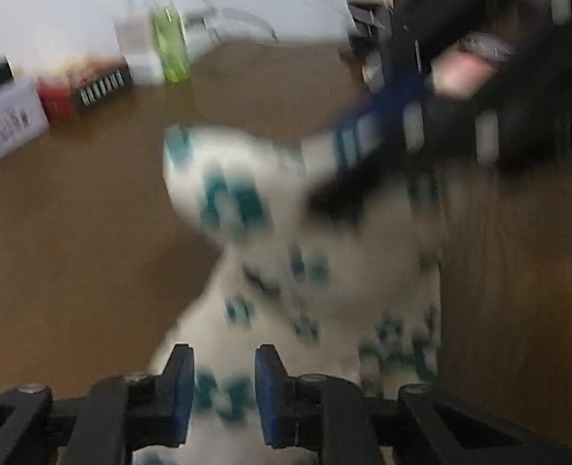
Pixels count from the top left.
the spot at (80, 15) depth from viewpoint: 22 in
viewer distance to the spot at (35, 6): 19 in
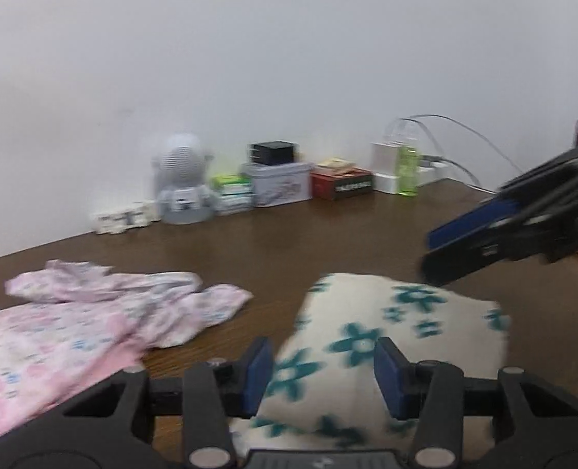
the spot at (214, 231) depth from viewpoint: 21 in
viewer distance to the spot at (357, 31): 25 in
